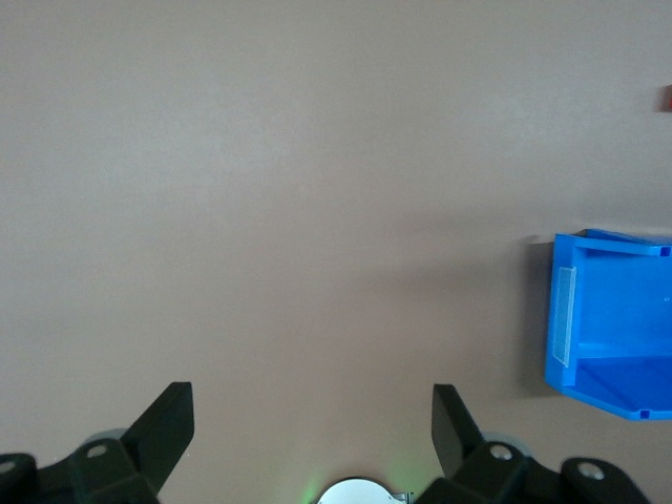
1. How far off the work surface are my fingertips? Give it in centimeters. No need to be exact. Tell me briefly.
The tips are 49 cm up.
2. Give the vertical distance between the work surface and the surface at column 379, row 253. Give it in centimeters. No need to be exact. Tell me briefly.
It's 0 cm up.
